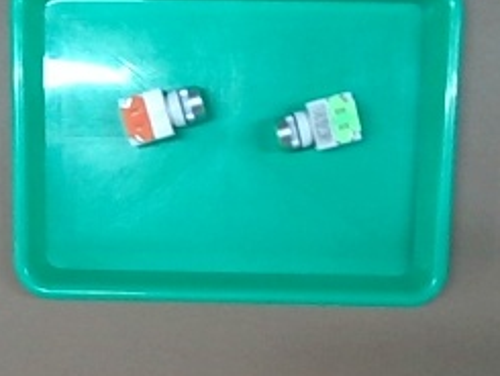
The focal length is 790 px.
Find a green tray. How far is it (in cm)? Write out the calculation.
Pixel: (213, 213)
Opposite edges: (15, 132), (454, 138)
Apparent span = sqrt((454 - 15)^2 + (138 - 132)^2) = 439 px
Physical span ≈ 33.5 cm
Depth = focal length * physical span / apparent span = 790 * 33.5 / 439 = 60.3 cm
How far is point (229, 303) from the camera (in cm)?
64.6
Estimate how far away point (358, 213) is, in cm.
63.2
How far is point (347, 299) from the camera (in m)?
0.619
